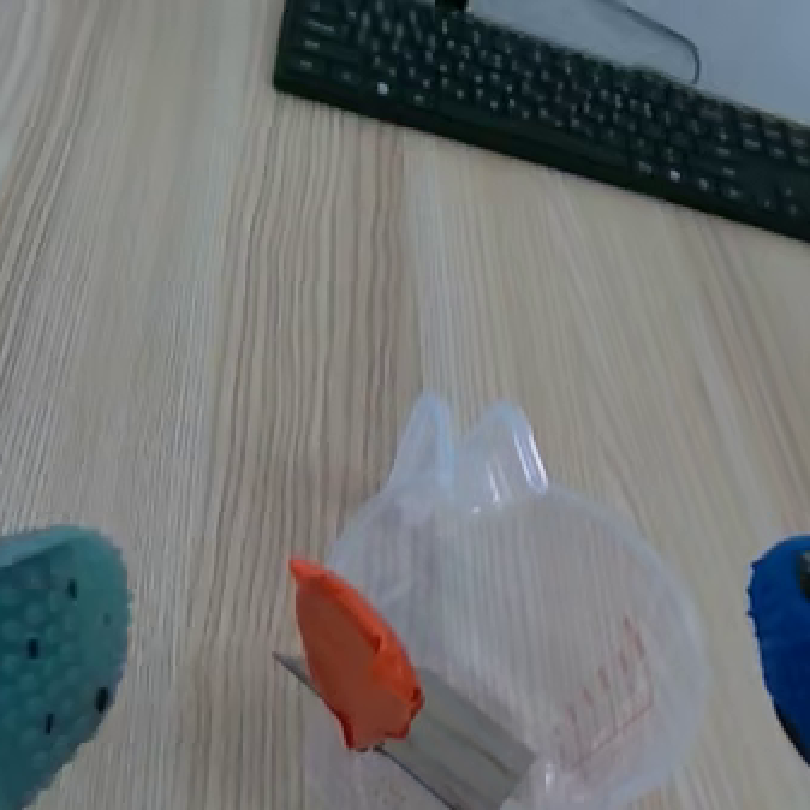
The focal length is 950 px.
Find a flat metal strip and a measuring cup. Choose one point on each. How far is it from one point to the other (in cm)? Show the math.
Flat metal strip: at (462, 760), depth ≈ 27.8 cm
Measuring cup: at (606, 674), depth ≈ 26.1 cm
Difference across the image ≈ 5.0 cm
Depth difference = 27.8 - 26.1 = 1.7 cm
Total distance = √(difference across the image² + depth difference²) = √(5.0² + 1.7²) = 5.3 cm
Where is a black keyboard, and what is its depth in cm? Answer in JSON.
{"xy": [606, 118], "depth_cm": 54.2}
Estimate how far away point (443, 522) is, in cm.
24.6
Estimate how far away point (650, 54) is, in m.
0.755
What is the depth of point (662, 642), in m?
0.240
